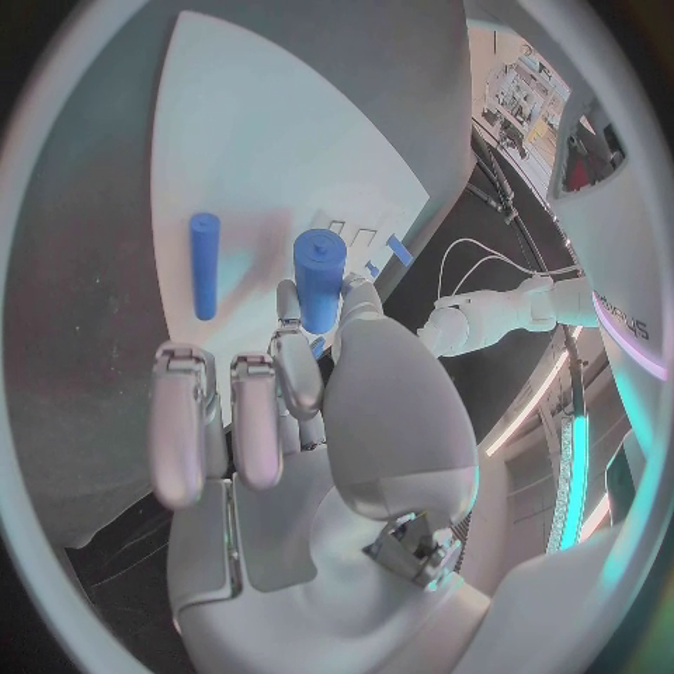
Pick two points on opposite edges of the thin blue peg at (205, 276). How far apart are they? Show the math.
Physical size ≈ 4.9 cm
Opposite edges: (205, 212), (205, 320)
Size in pixels = 320 − 212 = 108 px
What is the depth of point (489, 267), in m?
0.521
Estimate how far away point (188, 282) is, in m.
0.088
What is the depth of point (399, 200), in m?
0.211
